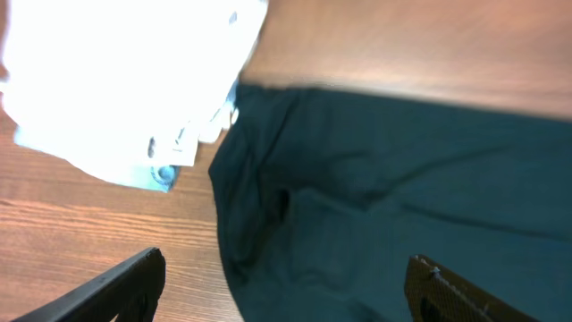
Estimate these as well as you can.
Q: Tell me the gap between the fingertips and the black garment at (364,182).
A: 12.8 inches
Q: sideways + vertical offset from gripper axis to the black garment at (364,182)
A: right: 4.2 inches, down: 5.1 inches
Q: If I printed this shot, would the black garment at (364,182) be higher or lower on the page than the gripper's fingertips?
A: higher
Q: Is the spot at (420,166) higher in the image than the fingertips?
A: yes
